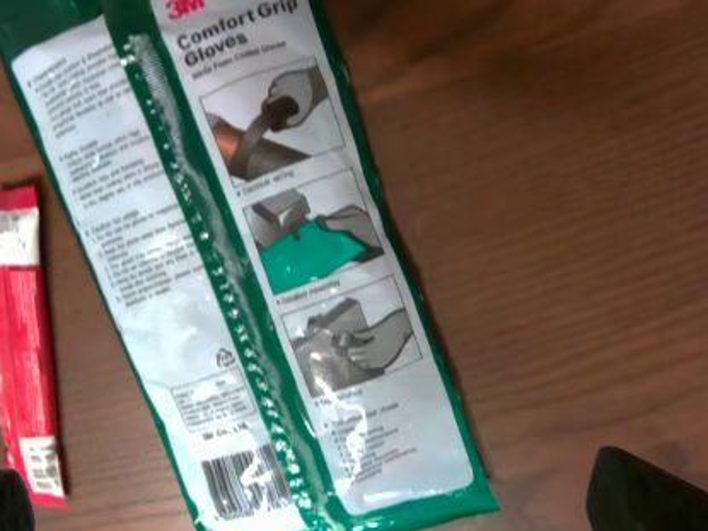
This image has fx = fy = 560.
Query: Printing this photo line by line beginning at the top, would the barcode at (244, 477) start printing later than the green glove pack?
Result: yes
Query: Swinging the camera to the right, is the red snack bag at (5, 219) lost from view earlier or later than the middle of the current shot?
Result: earlier
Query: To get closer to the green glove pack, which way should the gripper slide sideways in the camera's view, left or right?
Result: left
